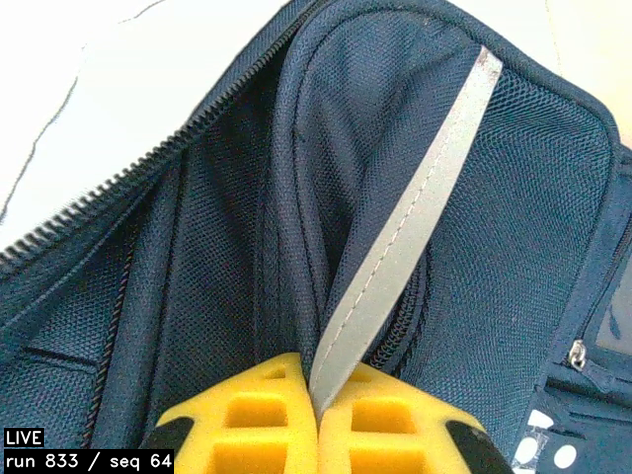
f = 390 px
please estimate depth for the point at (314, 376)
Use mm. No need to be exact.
Looks like 72 millimetres.

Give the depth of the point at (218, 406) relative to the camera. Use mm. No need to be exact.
Approximately 68 millimetres.

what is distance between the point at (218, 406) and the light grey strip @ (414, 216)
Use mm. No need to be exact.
They're about 49 millimetres apart.

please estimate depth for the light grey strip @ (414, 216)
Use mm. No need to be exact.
73 millimetres.

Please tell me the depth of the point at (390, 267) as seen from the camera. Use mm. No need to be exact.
Looks like 72 millimetres.

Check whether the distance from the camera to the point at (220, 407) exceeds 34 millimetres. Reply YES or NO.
YES

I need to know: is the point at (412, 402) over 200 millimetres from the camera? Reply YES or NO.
NO

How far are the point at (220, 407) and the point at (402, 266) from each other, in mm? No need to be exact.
My estimate is 41 millimetres.

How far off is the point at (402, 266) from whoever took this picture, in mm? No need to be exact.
Its depth is about 72 millimetres.

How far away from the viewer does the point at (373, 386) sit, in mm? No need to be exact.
Depth: 75 millimetres.

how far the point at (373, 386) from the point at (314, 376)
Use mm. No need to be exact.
My estimate is 12 millimetres.

